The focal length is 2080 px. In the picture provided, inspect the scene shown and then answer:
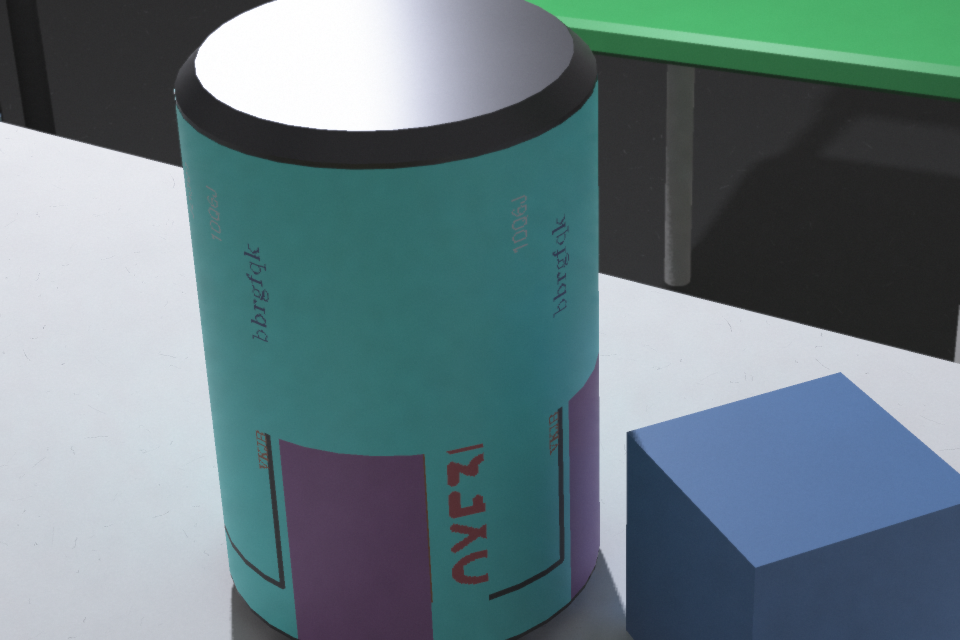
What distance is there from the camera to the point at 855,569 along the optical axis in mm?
348

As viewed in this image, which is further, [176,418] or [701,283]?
[701,283]

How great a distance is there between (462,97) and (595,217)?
40mm

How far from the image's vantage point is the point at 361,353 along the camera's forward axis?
1.150 feet

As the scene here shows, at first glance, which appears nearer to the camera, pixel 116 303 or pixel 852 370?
pixel 852 370

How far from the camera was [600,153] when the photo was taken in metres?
2.55

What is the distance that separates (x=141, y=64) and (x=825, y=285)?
107.0 centimetres

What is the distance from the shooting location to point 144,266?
52.9 centimetres

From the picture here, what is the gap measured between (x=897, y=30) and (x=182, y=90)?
1.38 meters

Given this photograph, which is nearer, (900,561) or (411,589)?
(900,561)

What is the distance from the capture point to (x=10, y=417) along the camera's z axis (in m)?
0.47

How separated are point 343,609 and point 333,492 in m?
0.03

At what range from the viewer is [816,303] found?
2215 mm

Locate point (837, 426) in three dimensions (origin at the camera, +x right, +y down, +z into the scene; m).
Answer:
(0.064, 0.019, 0.373)

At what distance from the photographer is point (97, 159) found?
585 mm

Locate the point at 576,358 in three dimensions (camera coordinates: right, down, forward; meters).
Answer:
(0.017, 0.007, 0.373)

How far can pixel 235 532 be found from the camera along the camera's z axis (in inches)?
15.47

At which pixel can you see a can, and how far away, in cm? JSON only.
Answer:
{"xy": [399, 311], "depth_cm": 34.6}
